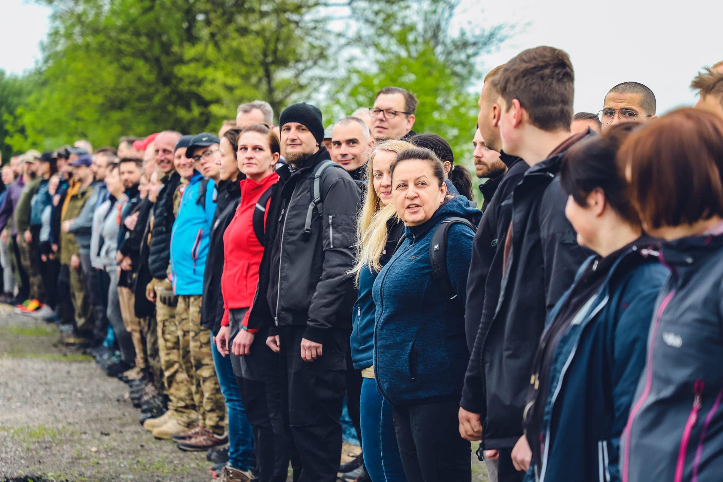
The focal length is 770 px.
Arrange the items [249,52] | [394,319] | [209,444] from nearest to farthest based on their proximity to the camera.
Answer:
[394,319] < [209,444] < [249,52]

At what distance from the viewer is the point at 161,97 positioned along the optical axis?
24.8 metres

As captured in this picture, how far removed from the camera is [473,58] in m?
25.3

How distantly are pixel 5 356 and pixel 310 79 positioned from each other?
1453 cm

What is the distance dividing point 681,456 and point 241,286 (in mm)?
3801

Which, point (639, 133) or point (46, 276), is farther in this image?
point (46, 276)

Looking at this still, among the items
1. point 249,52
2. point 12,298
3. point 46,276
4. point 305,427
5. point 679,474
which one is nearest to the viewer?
point 679,474

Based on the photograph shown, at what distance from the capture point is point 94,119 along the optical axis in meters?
26.1

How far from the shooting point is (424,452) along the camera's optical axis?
11.3 feet

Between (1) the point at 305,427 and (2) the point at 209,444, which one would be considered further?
(2) the point at 209,444

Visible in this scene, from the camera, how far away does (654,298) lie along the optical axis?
2.04m

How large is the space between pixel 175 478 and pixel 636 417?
14.8 feet

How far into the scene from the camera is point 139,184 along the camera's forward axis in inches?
349

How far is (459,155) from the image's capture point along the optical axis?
18.6m

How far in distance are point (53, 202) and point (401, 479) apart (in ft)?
32.5

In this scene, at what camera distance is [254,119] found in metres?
6.98

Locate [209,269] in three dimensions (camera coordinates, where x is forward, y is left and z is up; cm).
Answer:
(594, 117, -22)

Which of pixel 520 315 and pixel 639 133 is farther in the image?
pixel 520 315

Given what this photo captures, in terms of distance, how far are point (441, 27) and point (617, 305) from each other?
951 inches

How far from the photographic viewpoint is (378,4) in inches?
945

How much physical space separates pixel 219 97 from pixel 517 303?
68.9ft

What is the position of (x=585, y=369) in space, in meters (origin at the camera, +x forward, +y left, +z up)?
(2.11, -0.61, -0.35)

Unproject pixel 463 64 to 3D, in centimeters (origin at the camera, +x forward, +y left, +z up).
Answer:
(2514, -332, 575)
